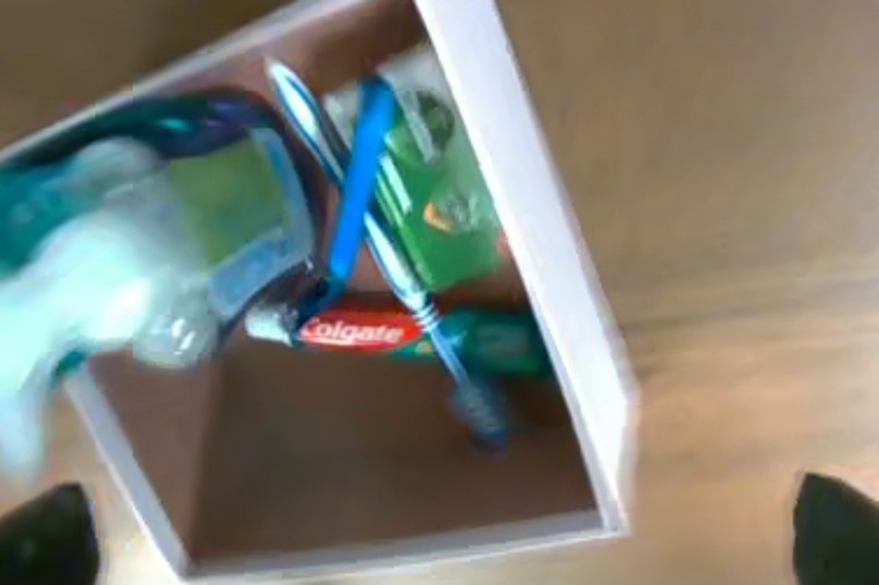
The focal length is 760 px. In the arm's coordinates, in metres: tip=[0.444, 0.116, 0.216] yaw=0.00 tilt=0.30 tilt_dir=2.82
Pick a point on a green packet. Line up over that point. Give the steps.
Green packet: at (444, 201)
Where the gripper would land: (590, 156)
Error right in the image ≈ -0.052 m
Error up in the image ≈ -0.015 m
Image right, in the arm's axes = (cos(yaw), sin(yaw)) = (cos(0.00), sin(0.00)) = (1.000, 0.000)
Image up, in the arm's axes = (-sin(yaw), cos(yaw)) = (0.000, 1.000)
Move = error right × image right + error up × image up = -0.052 × (1.000, 0.000) + (-0.015) × (0.000, 1.000) = (-0.052, -0.015) m
Target = tip + move = (0.444, 0.116) + (-0.052, -0.015) = (0.392, 0.101) m
Length of the move = √((-0.052)² + (-0.015)²) = 0.054 m
Already lined up (within 0.02 m)? 0.054 ≥ 0.02, so no
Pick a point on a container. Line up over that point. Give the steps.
Container: at (530, 201)
Where the gripper would land: (590, 156)
Error right in the image ≈ -0.013 m
Error up in the image ≈ -0.002 m
Image right, in the arm's axes = (cos(yaw), sin(yaw)) = (cos(0.00), sin(0.00)) = (1.000, 0.000)
Image up, in the arm's axes = (-sin(yaw), cos(yaw)) = (0.000, 1.000)
Move = error right × image right + error up × image up = -0.013 × (1.000, 0.000) + (-0.002) × (0.000, 1.000) = (-0.013, -0.002) m
Target = tip + move = (0.444, 0.116) + (-0.013, -0.002) = (0.431, 0.114) m
Length of the move = √((-0.013)² + (-0.002)²) = 0.013 m
Already lined up (within 0.02 m)? 0.013 < 0.02, so yes
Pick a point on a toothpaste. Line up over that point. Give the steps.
Toothpaste: at (362, 325)
Where the gripper would land: (590, 156)
Error right in the image ≈ -0.090 m
Error up in the image ≈ -0.077 m
Image right, in the arm's axes = (cos(yaw), sin(yaw)) = (cos(0.00), sin(0.00)) = (1.000, 0.000)
Image up, in the arm's axes = (-sin(yaw), cos(yaw)) = (0.000, 1.000)
Move = error right × image right + error up × image up = -0.090 × (1.000, 0.000) + (-0.077) × (0.000, 1.000) = (-0.090, -0.077) m
Target = tip + move = (0.444, 0.116) + (-0.090, -0.077) = (0.354, 0.039) m
Length of the move = √((-0.090)² + (-0.077)²) = 0.118 m
Already lined up (within 0.02 m)? 0.118 ≥ 0.02, so no
